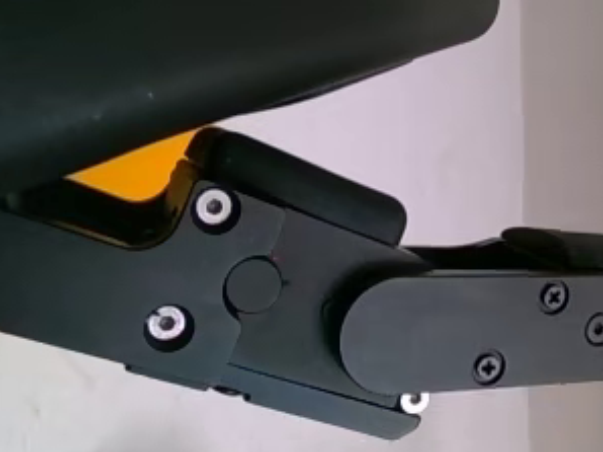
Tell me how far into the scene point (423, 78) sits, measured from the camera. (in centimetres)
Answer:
~38.5 centimetres.
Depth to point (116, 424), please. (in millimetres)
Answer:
~227 millimetres.
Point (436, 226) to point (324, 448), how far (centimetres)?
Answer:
~14.1 centimetres.
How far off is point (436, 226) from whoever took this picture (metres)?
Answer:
~0.413 metres.
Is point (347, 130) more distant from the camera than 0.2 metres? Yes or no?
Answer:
Yes.
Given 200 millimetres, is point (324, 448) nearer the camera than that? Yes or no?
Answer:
No.
